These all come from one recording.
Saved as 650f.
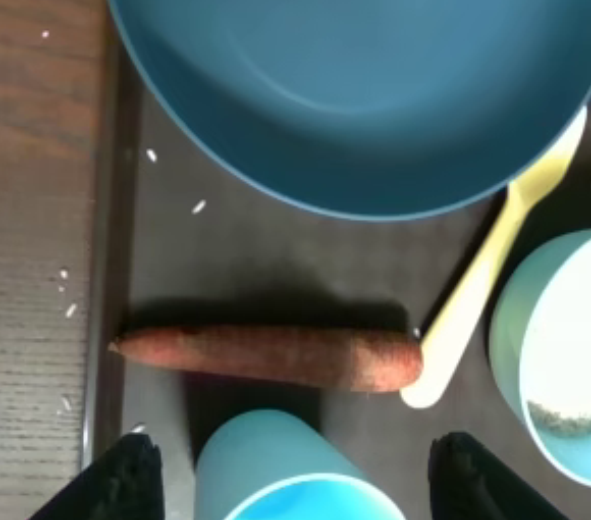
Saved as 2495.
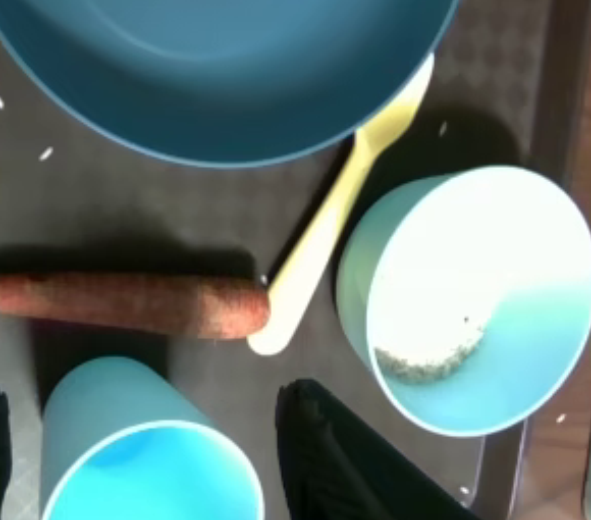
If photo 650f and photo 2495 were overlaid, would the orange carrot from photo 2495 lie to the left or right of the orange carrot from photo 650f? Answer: Left.
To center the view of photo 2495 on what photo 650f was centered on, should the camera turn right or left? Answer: Left.
